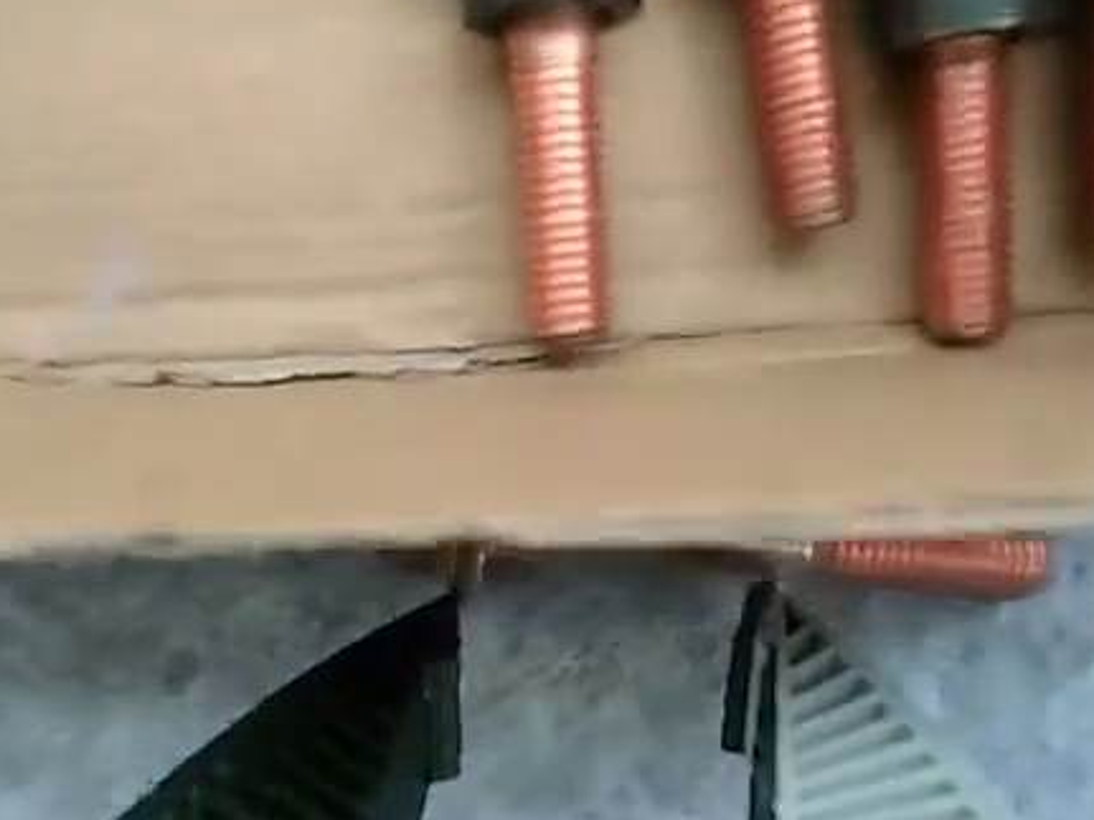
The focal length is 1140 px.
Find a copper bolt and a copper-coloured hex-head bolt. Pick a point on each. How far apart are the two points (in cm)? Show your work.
Copper bolt: at (965, 181), depth ≈ 11.4 cm
Copper-coloured hex-head bolt: at (798, 92), depth ≈ 11.2 cm
Gap in the image plane ≈ 1.9 cm
Depth gap = 11.4 - 11.2 = 0.2 cm
Distance = √(gap in the image plane² + depth gap²) = √(1.9² + 0.2²) = 1.9 cm
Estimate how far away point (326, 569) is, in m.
0.126
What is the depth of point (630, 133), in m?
0.120
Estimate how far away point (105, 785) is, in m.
0.128
